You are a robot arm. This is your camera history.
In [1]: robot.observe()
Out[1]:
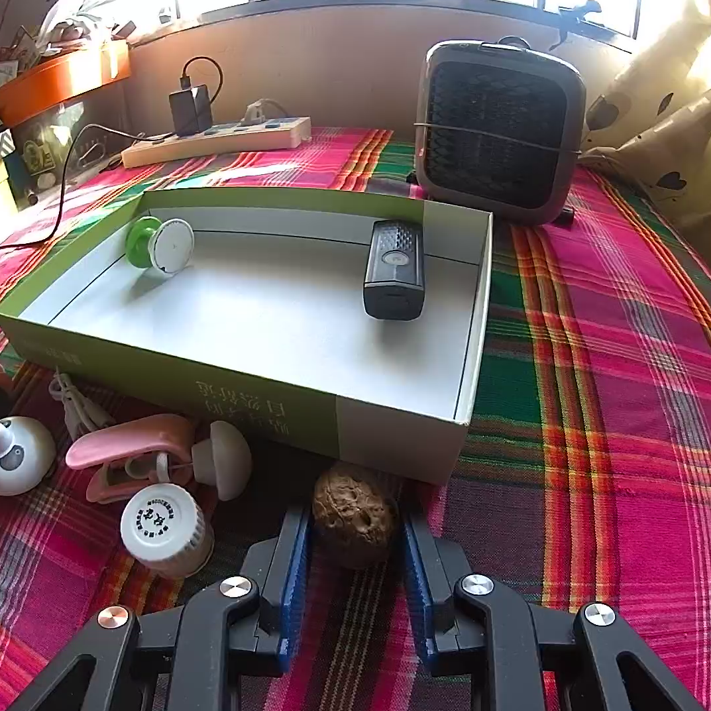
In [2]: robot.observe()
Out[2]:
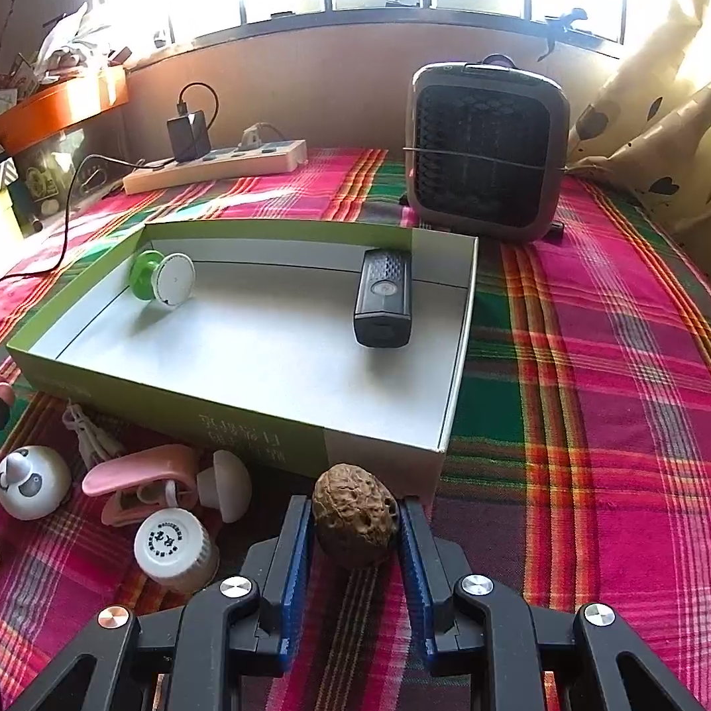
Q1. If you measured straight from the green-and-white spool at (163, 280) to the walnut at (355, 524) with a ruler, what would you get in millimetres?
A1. 193

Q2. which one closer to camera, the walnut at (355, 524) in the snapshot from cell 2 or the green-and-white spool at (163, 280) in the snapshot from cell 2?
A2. walnut

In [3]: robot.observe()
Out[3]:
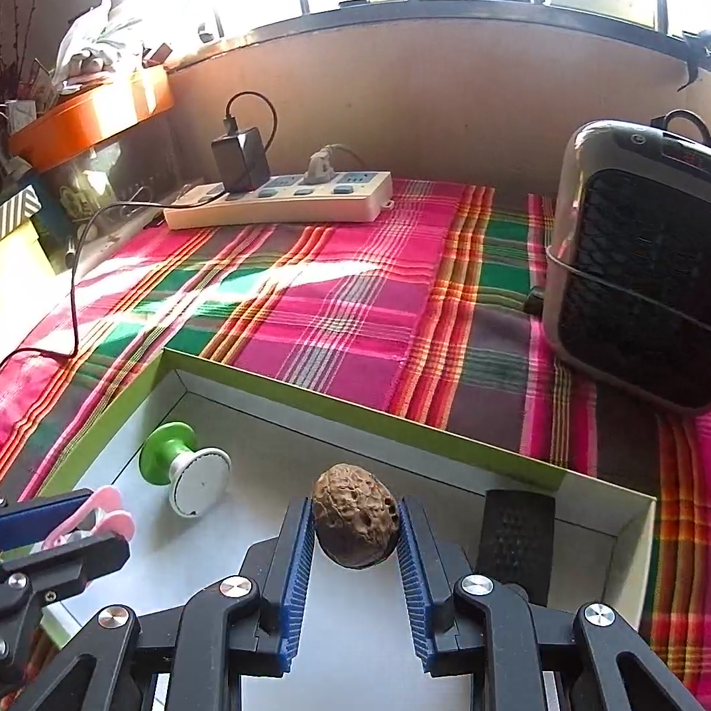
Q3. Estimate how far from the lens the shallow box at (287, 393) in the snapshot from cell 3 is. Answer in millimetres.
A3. 175

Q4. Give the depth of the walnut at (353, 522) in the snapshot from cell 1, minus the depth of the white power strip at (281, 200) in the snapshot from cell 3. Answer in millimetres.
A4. -243

